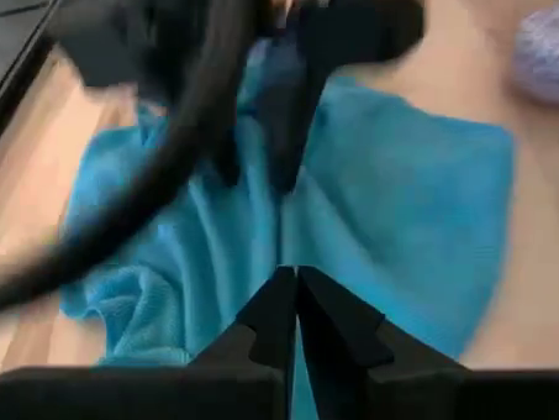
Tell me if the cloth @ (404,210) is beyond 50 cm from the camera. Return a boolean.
false
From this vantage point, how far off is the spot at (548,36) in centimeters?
Along the camera's viewing axis, the spot at (548,36) is 24.3 cm out.
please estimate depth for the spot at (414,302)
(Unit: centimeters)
The distance between the lens and the spot at (414,302) is 20.3 cm.
